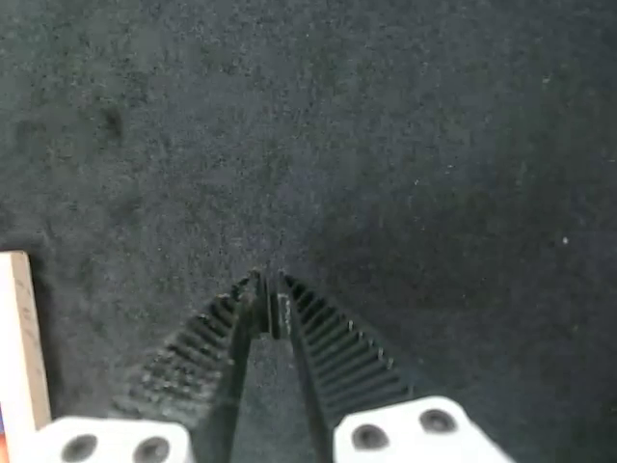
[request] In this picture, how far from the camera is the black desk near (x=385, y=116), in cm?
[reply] 13.6 cm
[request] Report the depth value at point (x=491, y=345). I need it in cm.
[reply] 13.6 cm
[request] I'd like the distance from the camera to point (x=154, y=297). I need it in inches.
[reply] 5.6 in
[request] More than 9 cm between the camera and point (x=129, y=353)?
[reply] yes
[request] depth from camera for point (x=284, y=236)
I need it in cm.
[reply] 13.9 cm
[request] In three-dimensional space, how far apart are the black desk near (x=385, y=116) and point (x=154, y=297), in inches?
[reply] 3.7 in
